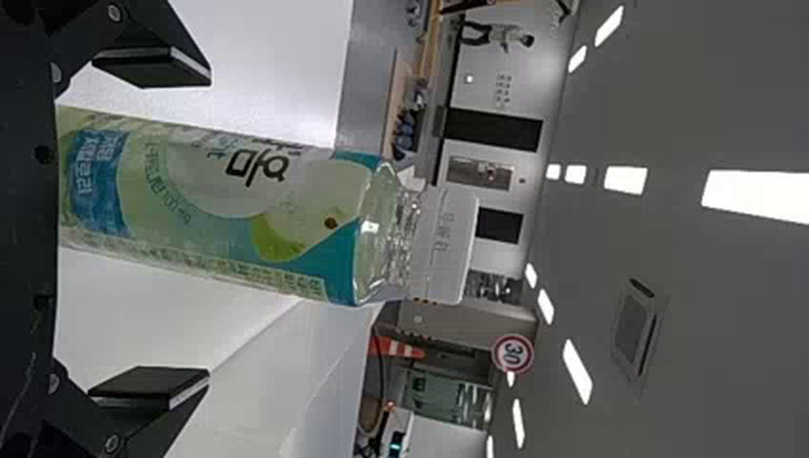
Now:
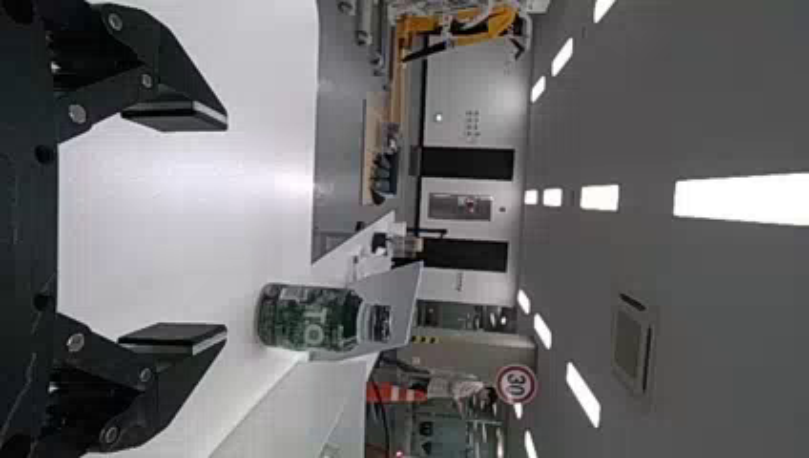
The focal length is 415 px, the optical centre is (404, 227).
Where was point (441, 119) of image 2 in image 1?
[472, 80]
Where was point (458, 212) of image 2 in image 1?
[477, 179]
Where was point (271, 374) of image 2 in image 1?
[273, 308]
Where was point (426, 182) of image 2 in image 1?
[448, 144]
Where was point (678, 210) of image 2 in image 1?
[705, 201]
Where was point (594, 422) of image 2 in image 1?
[584, 399]
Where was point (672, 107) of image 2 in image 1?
[720, 91]
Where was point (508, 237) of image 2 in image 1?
[524, 210]
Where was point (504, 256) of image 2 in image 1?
[517, 228]
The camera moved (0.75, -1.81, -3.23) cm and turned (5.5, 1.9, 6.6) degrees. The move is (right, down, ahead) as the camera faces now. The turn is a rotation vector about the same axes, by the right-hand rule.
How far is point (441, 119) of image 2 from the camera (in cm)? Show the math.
Same point in image 1: (472, 80)
Lens distortion: small
With the camera's turn undone = (472, 80) rotated by (-5.5, -1.9, -6.6) degrees = (442, 118)
Parallax in x = 442 − 441 = 1 px, too small to triangulate
Estimated depth ≈ 858.8 cm
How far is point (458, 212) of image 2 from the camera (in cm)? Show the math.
Same point in image 1: (477, 179)
Lens distortion: small
With the camera's turn undone = (477, 179) rotated by (-5.5, -1.9, -6.6) degrees = (459, 212)
Parallax in x = 459 − 458 = 1 px, too small to triangulate
Estimated depth ≈ 872.0 cm
